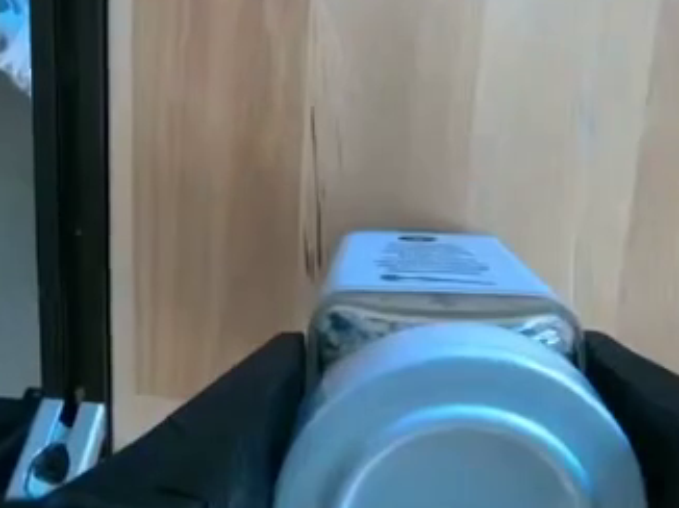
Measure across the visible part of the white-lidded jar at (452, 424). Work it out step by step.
True size ≈ 3.4 cm
Opposite edges: (303, 424), (615, 424)
Apparent size = 615 − 303 = 312 px
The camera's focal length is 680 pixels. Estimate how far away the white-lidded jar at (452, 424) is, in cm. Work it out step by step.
Depth = focal length × true size ÷ apparent size = 680 × 3.4 ÷ 312 = 7.4 cm
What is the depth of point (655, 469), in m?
0.077
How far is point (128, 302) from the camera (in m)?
0.190
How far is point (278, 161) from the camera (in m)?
0.179
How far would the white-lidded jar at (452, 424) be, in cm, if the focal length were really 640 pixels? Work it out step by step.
Depth = focal length × true size ÷ apparent size = 640 × 3.4 ÷ 312 = 7.0 cm
